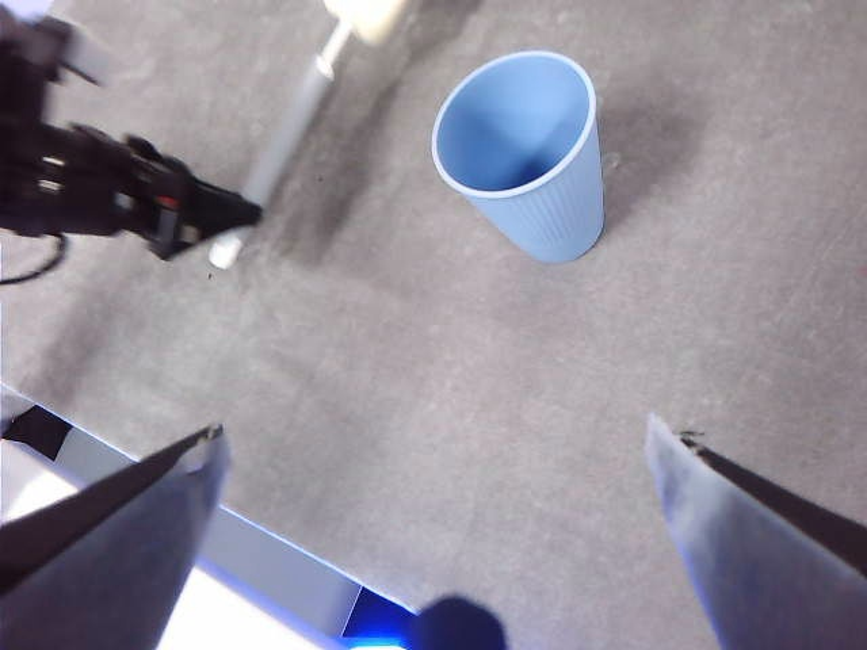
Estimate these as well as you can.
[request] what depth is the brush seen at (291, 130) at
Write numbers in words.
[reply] Fifty-two centimetres.
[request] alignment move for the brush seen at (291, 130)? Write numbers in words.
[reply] Left: thirteen centimetres and up: four centimetres.
